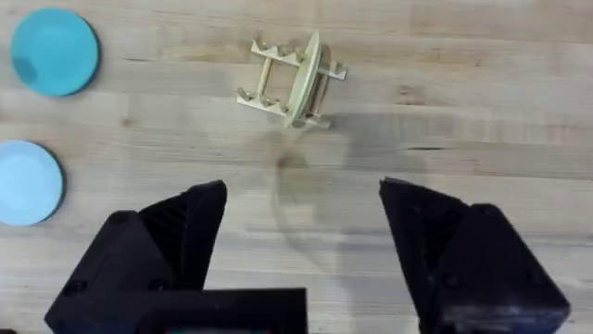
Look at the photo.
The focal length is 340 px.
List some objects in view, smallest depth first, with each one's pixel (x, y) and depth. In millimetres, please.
- light blue plate: [54, 52], 450 mm
- light blue plate: [31, 181], 456 mm

